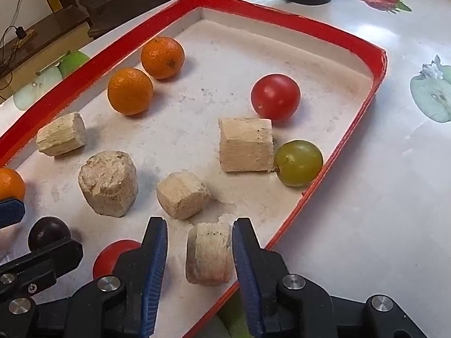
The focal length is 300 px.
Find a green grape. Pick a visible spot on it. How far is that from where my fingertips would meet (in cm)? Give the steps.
Where the fingertips would meet: at (198, 232), depth: about 12.9 cm
Green grape: at (298, 162), depth: about 15.2 cm
Forward = object depth - fingertip depth = 15.2 - 12.9 = 2.3 cm
Right of the fingertips: about 5.3 cm
Down from the fingertips: about -2.9 cm
Total distance = sqrt(forward^2 + right^2 + down^2) = sqrt(2.3^2 + 5.3^2 + (-2.9)^2) = 6.5 cm
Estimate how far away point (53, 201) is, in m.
0.192
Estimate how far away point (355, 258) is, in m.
0.133
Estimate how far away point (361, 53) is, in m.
0.196
